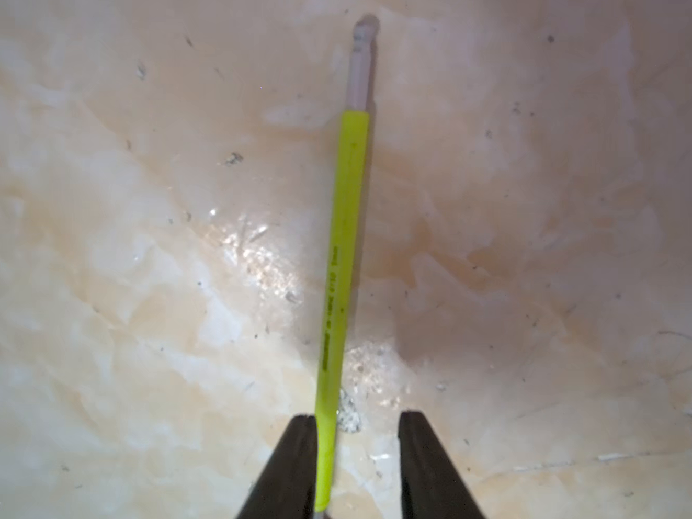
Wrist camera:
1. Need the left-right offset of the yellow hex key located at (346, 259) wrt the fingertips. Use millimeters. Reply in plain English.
For the yellow hex key located at (346, 259): 6 mm to the left.
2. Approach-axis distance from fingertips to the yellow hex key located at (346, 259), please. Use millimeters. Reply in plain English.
Approximately 26 mm.
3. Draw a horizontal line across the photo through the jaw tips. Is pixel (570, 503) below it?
Yes.
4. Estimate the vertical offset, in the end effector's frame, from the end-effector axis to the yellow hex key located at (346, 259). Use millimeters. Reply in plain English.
Moving 39 mm up aligns it.
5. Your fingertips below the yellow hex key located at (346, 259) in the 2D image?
Yes.
